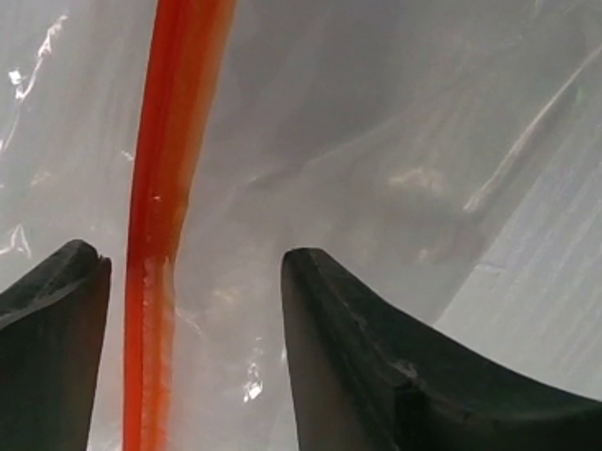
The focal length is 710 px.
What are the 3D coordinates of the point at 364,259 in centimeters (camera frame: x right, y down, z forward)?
(1.5, 0.8, 18.4)

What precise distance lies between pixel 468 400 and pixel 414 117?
10.0 centimetres

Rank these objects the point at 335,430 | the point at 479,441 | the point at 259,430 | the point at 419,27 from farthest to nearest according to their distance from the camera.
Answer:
the point at 259,430 → the point at 419,27 → the point at 335,430 → the point at 479,441

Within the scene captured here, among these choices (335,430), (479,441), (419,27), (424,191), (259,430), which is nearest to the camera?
(479,441)

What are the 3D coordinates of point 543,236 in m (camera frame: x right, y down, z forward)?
(0.057, 0.002, 0.179)

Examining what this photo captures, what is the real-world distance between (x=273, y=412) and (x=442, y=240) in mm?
74

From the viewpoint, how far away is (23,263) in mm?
190

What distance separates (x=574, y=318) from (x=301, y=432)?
9.1cm

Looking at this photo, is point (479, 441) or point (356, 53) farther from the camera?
point (356, 53)

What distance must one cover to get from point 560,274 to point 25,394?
13.8 cm

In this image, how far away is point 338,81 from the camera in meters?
0.159

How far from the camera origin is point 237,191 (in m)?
0.175

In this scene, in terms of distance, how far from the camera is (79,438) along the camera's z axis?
0.413 feet

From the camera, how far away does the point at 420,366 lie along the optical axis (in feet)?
0.283

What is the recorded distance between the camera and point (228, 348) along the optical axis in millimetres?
202

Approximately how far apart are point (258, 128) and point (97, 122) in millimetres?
39

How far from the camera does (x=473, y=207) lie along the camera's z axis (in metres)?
0.175

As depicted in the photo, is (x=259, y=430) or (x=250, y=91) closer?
(x=250, y=91)

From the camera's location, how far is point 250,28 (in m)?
0.153

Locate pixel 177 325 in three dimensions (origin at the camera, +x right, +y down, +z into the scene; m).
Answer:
(-0.035, 0.028, 0.198)

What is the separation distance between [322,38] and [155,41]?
0.120 ft

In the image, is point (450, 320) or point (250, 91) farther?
point (450, 320)

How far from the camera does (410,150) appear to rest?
16.8 cm
